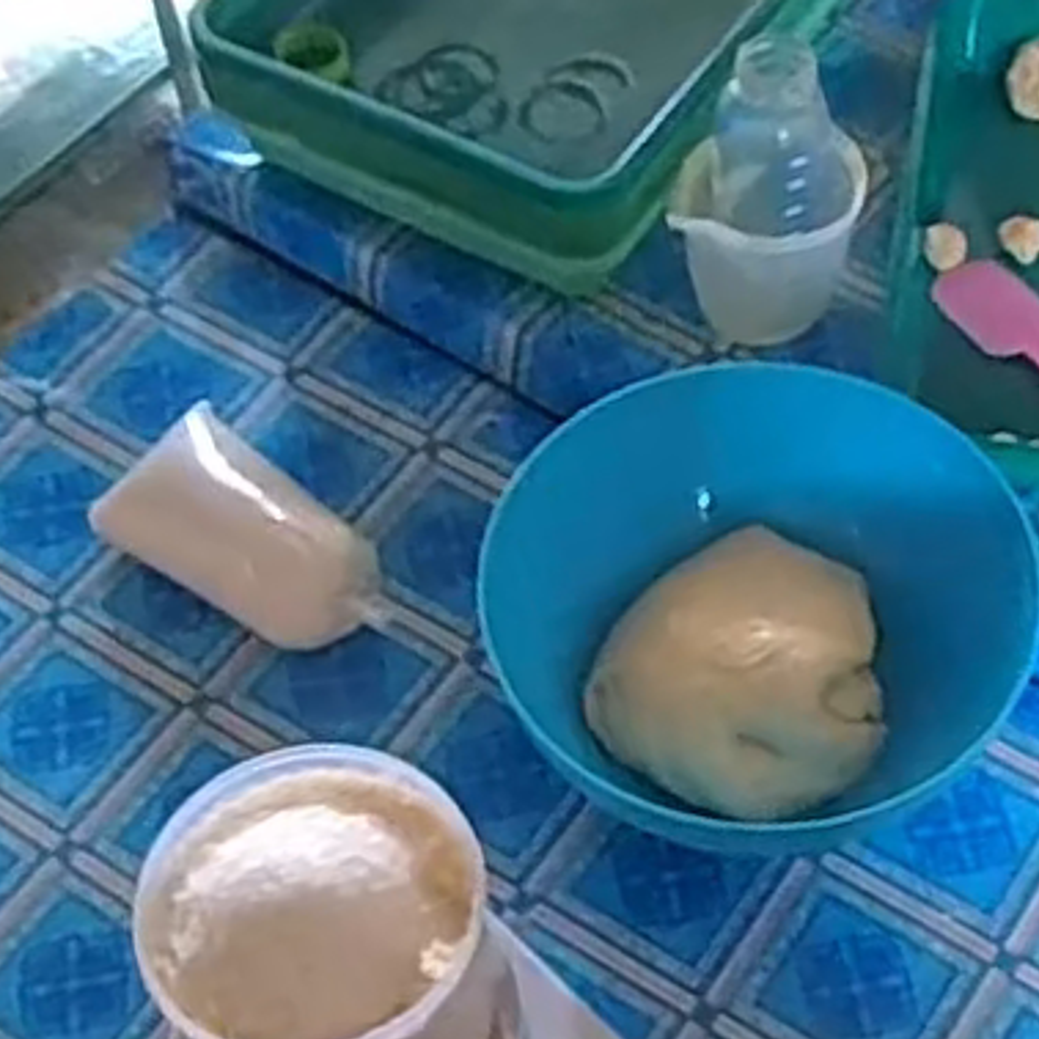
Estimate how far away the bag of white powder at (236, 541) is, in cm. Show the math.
Edge pixels: (140, 457), (349, 635)
Actual size ~ 13.8 cm
Apparent size = sqrt((349 - 140)**2 + (635 - 457)**2) = 275 px
Focal length ~ 1580 px
Distance = focal length * actual size / apparent size = 1580 * 13.8 / 275 = 79.3 cm
